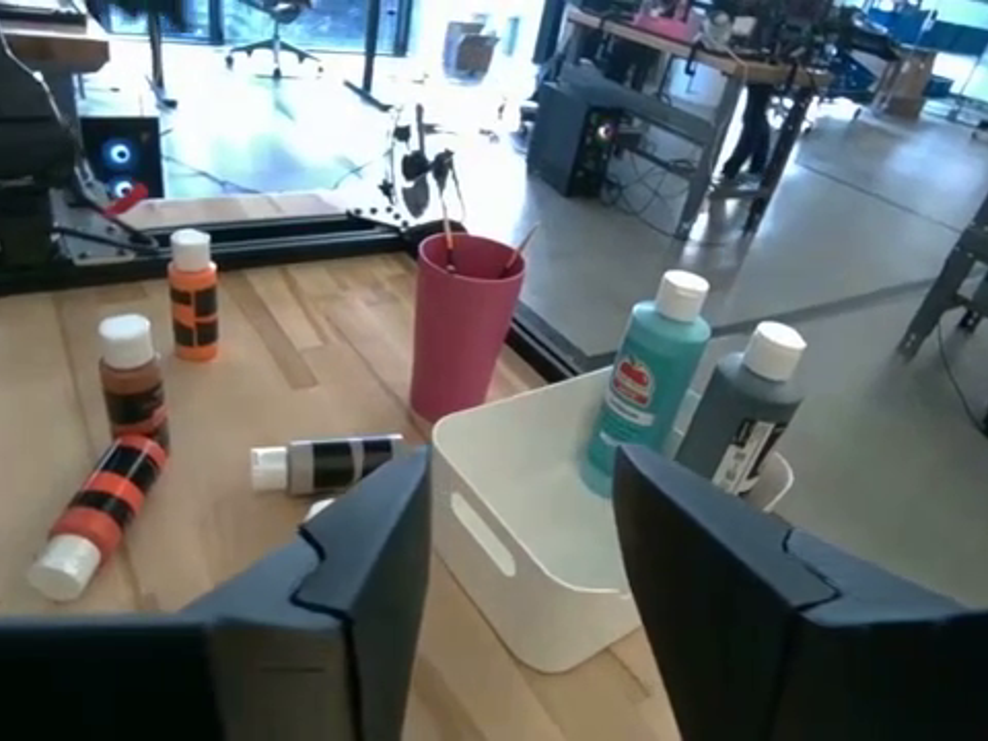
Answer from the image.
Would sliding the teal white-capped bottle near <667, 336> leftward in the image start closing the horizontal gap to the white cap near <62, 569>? yes
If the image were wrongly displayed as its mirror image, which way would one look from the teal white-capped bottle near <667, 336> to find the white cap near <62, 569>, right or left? right
